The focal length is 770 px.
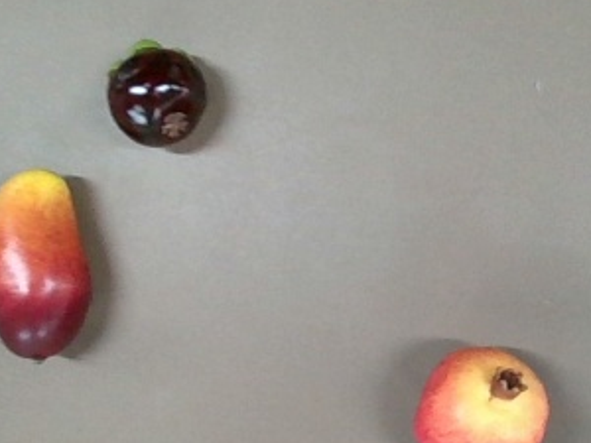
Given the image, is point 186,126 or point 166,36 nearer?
point 186,126

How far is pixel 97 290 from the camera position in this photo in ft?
1.737

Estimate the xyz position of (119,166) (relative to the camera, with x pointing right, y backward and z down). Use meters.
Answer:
(-0.118, -0.527, -0.036)

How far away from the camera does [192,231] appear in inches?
20.35

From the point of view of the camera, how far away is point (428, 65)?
48.9 cm

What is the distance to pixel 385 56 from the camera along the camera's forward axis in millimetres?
494

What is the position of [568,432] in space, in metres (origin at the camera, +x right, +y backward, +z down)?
(0.175, -0.469, 0.135)

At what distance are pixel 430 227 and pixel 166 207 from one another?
0.176 m

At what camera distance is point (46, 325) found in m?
0.486

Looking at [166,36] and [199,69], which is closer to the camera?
[199,69]

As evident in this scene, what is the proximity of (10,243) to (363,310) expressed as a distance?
22.5 cm

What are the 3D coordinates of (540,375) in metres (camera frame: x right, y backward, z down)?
(0.157, -0.473, 0.098)

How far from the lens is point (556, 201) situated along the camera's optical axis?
0.472 meters

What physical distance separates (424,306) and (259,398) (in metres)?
0.127

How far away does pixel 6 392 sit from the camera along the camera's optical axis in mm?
543

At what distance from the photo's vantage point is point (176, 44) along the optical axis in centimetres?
52.0

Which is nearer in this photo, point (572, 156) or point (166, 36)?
point (572, 156)

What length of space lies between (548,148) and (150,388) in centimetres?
30.7

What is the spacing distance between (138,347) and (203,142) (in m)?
0.146

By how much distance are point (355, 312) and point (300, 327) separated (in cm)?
3.8

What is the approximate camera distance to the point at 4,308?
48.3cm
